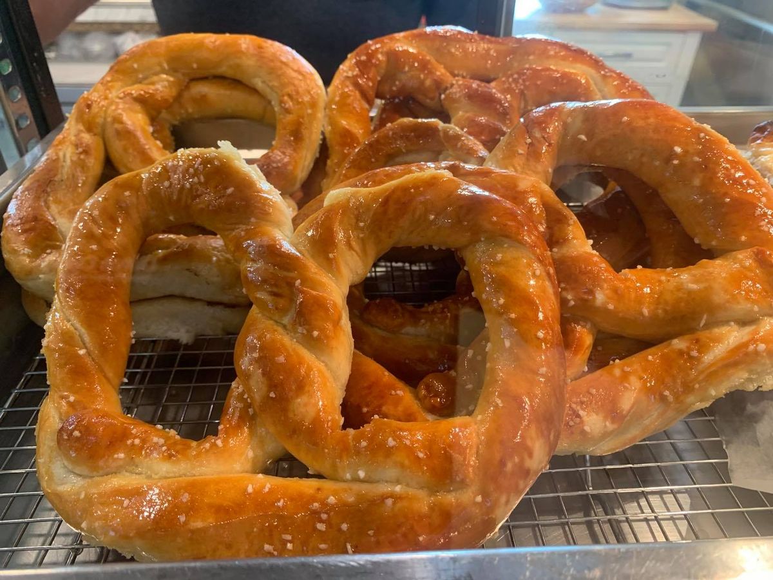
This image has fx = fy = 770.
* **the white cabinet at (644, 57) depth (from camera):** 1.547 metres.
* **the spot at (305, 396) distance from viewpoint:** 0.496 metres.
* **the spot at (431, 74) depth beyond the spot at (635, 379):** 0.207 metres.
